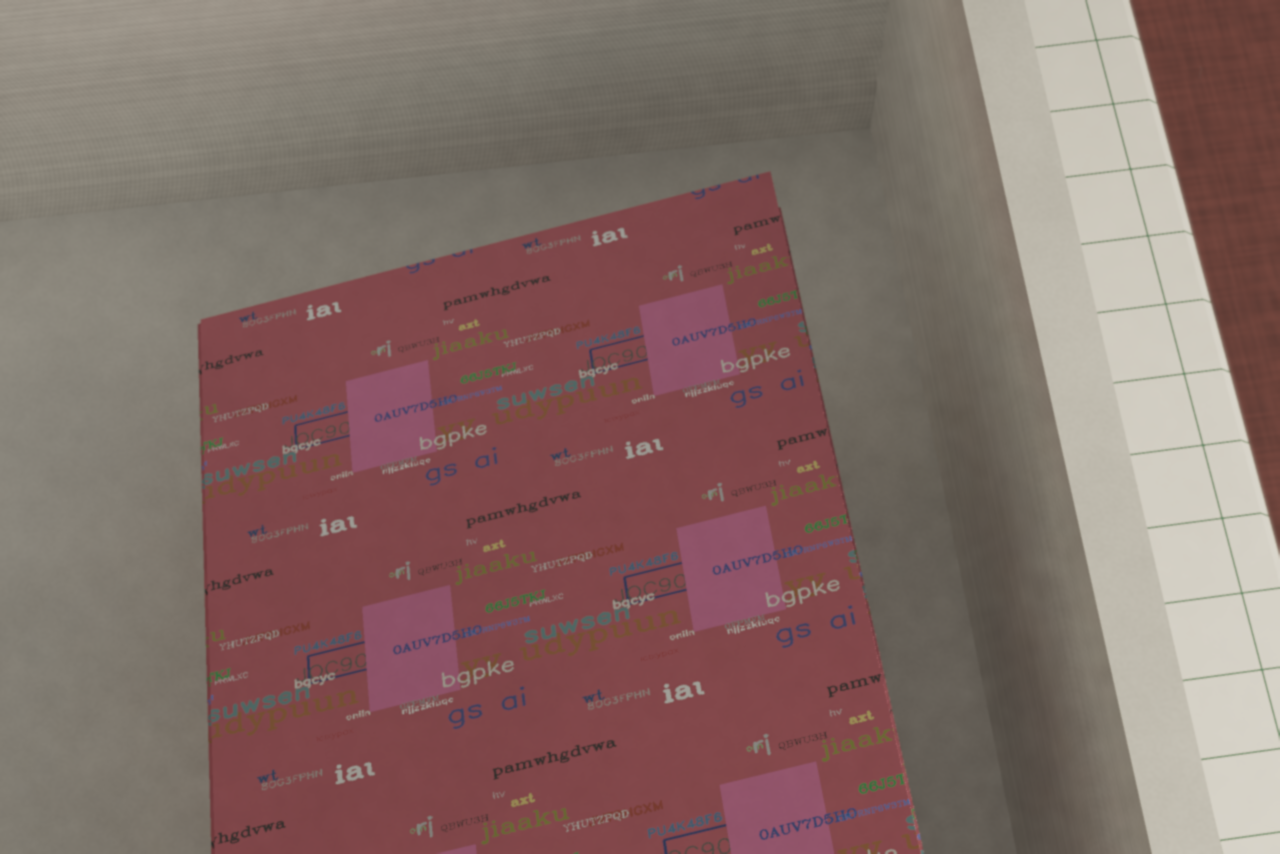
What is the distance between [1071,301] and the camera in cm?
57.5

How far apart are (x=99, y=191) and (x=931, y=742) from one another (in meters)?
0.22

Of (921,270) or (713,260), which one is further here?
(921,270)

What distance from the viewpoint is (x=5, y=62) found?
662mm

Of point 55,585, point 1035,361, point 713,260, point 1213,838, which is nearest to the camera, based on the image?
point 1213,838

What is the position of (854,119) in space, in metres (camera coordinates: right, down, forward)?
(0.049, -0.070, 0.726)

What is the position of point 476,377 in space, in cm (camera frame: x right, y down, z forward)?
(-3.2, -1.0, 62.2)

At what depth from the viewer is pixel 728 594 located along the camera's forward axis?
569 mm

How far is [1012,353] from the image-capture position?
0.60 m

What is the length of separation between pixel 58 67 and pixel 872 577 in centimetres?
20.1

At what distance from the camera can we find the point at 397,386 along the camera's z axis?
0.62 m

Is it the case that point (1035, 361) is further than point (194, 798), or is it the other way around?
point (194, 798)

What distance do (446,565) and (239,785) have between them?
5.7 cm

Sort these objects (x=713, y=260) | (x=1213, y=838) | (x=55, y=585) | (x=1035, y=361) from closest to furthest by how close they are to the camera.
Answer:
(x=1213, y=838)
(x=1035, y=361)
(x=713, y=260)
(x=55, y=585)

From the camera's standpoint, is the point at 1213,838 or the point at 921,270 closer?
the point at 1213,838

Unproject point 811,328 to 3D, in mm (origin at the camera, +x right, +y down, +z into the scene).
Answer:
(38, -22, 706)

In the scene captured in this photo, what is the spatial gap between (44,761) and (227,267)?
0.12 metres

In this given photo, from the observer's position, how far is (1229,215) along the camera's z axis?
1.81 m

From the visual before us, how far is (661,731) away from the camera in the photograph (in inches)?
21.73

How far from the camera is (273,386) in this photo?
63.4cm

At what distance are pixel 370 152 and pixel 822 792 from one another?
0.23 meters

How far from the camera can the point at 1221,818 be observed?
657 millimetres
